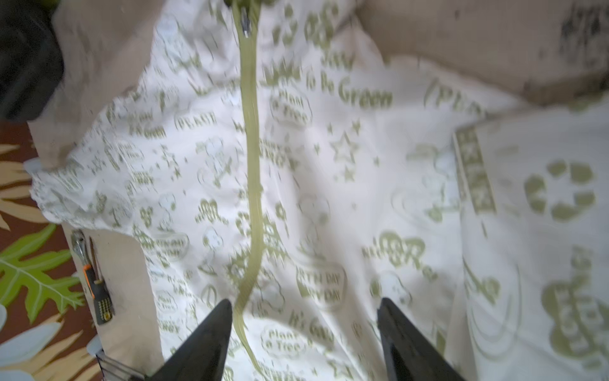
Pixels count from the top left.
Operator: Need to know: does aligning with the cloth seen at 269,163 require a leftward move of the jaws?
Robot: yep
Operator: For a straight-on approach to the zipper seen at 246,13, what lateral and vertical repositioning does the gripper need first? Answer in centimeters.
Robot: 5.2 centimeters to the left, 13.3 centimeters up
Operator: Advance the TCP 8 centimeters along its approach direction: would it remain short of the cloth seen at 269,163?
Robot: yep
